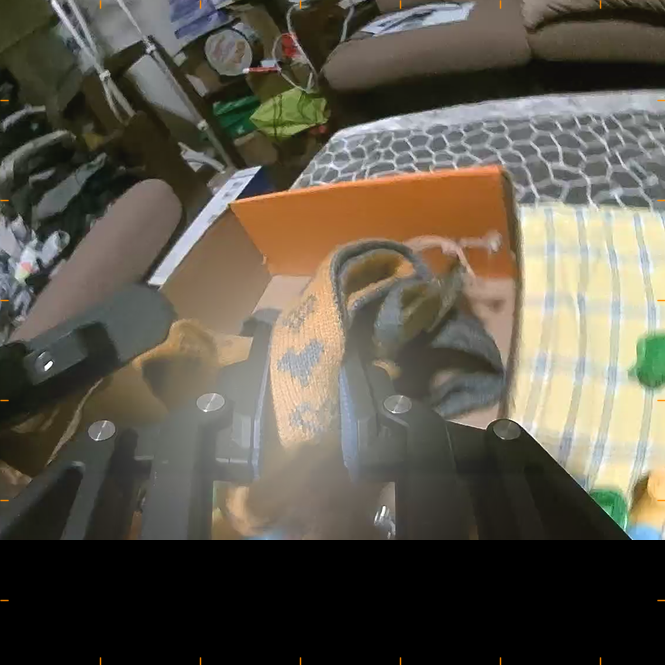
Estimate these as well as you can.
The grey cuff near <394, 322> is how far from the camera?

Its depth is about 13.0 centimeters.

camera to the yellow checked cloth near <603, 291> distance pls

19.6 centimeters, roughly.

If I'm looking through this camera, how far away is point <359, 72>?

88.1 centimeters or so.

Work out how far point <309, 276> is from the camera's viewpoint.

33.4 centimeters or so.

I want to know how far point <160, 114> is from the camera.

The depth is 134.3 centimeters.

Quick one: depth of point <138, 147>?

Approximately 73.3 centimeters.

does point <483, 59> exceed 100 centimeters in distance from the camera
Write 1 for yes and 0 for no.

0

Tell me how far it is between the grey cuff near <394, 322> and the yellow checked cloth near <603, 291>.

I get 17.6 centimeters.

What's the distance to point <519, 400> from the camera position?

It's about 18.4 centimeters away.

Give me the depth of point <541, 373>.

It's about 18.7 centimeters away.

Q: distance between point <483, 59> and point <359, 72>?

roughly 34.7 centimeters

